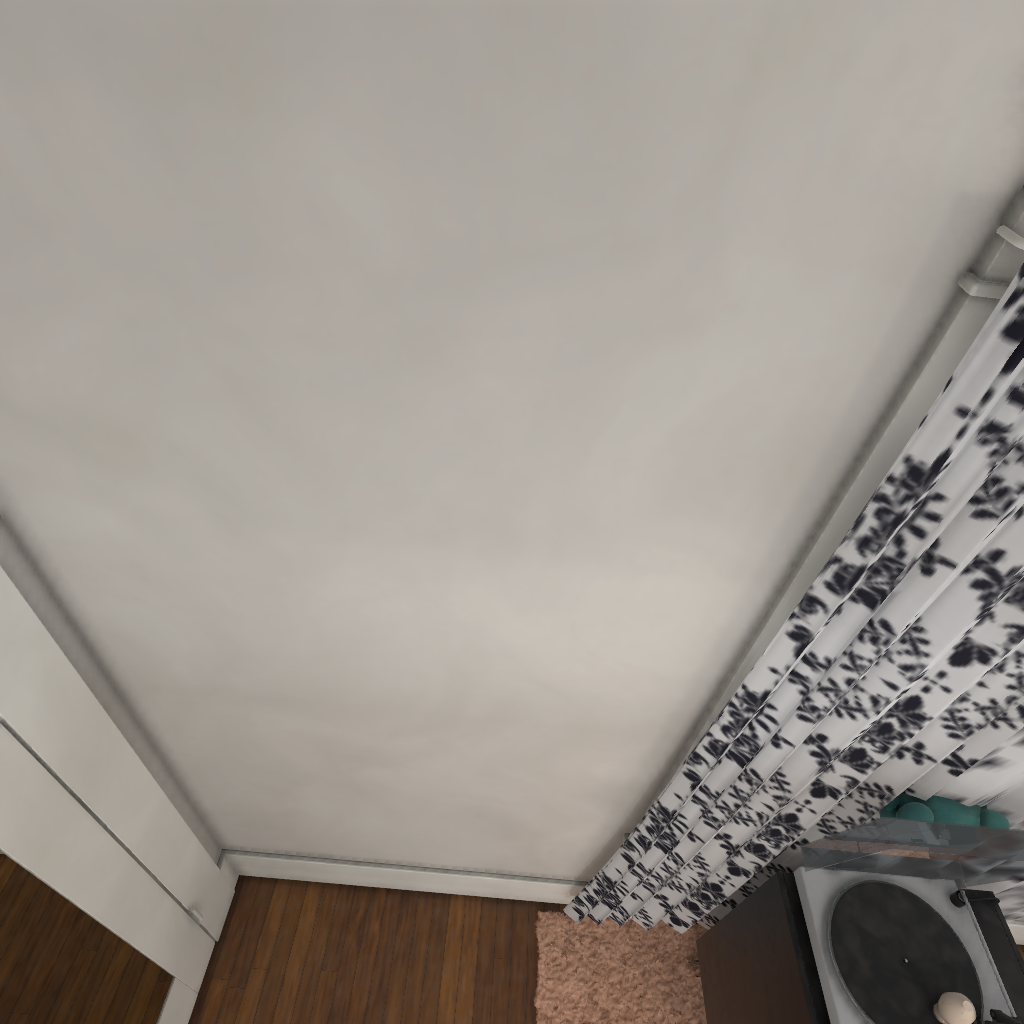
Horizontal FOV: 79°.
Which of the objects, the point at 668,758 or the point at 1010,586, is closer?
the point at 1010,586

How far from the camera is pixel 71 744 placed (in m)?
1.124

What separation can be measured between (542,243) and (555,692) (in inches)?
33.12

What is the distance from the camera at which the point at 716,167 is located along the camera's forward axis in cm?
56.5

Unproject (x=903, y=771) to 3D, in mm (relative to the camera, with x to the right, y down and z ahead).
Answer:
(726, 481, 1159)

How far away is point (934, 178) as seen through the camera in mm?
561

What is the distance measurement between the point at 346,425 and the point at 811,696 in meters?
0.842

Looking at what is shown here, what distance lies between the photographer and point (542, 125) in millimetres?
550

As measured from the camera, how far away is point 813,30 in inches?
19.47

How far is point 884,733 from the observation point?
107.6 cm

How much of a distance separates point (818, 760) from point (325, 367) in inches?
42.17

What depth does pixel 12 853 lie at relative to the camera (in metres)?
1.011

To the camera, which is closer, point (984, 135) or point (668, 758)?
point (984, 135)

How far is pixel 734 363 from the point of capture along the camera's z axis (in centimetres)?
69.8

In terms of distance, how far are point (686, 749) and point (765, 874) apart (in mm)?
606

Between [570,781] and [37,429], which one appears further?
[570,781]

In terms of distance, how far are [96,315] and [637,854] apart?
5.038 feet

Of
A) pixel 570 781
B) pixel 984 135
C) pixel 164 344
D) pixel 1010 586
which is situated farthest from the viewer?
pixel 570 781

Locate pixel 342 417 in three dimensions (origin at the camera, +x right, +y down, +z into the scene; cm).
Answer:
(-21.1, -11.8, 77.8)

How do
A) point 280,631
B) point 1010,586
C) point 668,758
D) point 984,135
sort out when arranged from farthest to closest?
point 668,758 → point 280,631 → point 1010,586 → point 984,135

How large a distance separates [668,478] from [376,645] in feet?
1.999

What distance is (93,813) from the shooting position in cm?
121.6

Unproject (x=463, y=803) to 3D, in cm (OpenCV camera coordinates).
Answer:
(-12.3, 73.9, 158.4)
